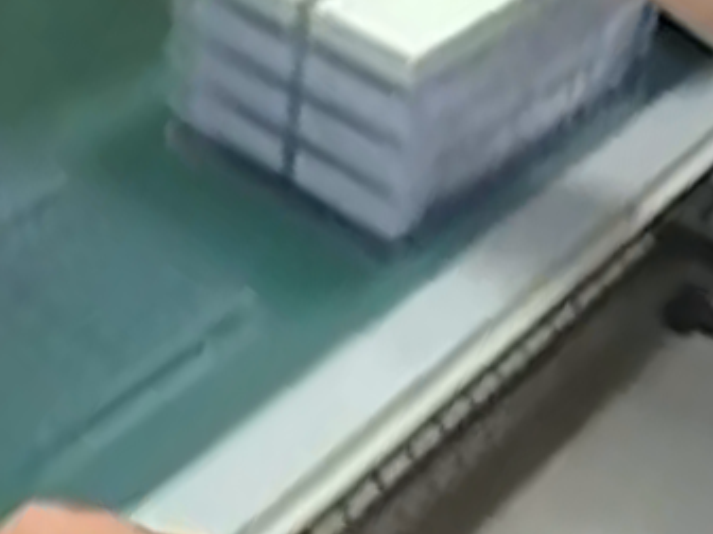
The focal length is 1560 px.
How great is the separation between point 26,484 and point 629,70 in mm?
347

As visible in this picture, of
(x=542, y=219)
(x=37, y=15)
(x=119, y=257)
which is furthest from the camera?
(x=37, y=15)

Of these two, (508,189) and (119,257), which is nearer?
(119,257)

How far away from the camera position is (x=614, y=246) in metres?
0.67

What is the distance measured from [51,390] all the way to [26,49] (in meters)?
0.28

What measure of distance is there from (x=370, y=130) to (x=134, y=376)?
133 millimetres

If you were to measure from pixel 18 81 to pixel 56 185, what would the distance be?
168mm

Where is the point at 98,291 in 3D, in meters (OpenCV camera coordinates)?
(-0.099, 0.009, 0.591)

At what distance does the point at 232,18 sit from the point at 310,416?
168mm

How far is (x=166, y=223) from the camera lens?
0.62 meters

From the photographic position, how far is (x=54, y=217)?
62.4 centimetres

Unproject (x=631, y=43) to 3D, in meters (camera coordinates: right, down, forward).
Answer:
(0.124, -0.101, 0.710)

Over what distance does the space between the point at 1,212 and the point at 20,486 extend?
13.1 cm

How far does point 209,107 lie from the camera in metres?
0.67

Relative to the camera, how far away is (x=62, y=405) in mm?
553

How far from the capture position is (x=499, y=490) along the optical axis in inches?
25.04

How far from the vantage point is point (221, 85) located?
65.7 cm

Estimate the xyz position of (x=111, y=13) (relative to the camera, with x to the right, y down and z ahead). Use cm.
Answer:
(-12.5, -12.9, 78.4)

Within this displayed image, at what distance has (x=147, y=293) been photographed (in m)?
0.60

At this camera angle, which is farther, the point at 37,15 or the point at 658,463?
the point at 37,15

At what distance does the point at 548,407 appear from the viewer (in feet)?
2.16

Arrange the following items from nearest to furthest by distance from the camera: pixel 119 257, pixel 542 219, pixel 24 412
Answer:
1. pixel 24 412
2. pixel 119 257
3. pixel 542 219
